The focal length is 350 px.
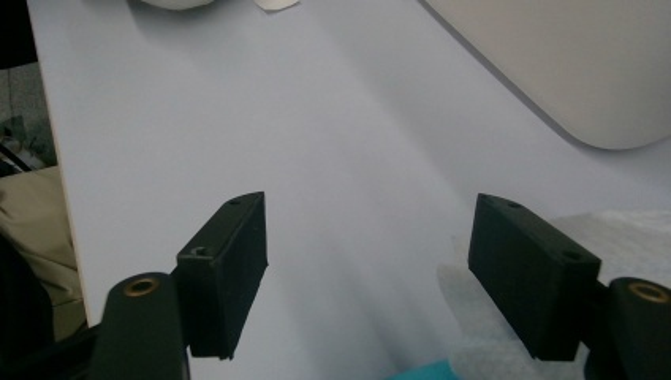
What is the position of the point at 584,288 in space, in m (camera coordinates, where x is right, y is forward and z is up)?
(0.049, 0.067, -0.019)

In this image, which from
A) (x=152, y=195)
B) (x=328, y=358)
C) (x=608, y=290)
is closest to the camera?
(x=608, y=290)

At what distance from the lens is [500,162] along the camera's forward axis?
21.2 centimetres

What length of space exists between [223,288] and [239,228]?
0.050 feet

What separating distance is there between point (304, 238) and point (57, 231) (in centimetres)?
28.9

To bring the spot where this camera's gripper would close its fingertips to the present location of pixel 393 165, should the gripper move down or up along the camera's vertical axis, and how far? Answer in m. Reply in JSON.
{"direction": "up", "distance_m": 0.022}

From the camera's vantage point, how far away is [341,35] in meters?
0.290

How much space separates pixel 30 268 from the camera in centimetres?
31.7

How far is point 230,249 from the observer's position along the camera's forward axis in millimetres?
74

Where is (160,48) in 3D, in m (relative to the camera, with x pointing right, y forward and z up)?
(-0.154, 0.302, 0.125)

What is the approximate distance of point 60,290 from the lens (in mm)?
324

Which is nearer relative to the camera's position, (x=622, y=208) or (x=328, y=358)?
(x=328, y=358)

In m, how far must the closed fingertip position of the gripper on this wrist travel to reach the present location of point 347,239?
0.085

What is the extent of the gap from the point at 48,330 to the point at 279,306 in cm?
25.3

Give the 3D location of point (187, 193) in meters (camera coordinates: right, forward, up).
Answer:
(-0.095, 0.220, -0.003)

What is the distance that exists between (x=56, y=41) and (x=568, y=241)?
42.2cm

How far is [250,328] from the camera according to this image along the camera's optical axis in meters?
0.174

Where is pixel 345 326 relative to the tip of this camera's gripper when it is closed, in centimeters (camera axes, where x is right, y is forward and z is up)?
(-0.4, 5.8, -6.2)

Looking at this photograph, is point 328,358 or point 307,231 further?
point 307,231

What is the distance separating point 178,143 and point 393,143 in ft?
0.493

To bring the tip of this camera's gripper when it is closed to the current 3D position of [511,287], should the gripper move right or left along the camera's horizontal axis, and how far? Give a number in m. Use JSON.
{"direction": "right", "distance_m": 0.033}

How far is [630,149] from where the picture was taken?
0.685ft

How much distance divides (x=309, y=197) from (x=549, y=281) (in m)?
0.154

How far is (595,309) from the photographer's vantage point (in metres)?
0.065

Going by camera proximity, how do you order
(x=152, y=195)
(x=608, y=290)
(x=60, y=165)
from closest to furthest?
(x=608, y=290), (x=152, y=195), (x=60, y=165)

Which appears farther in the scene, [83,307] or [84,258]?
[83,307]

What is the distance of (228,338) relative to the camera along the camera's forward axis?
7.2 centimetres
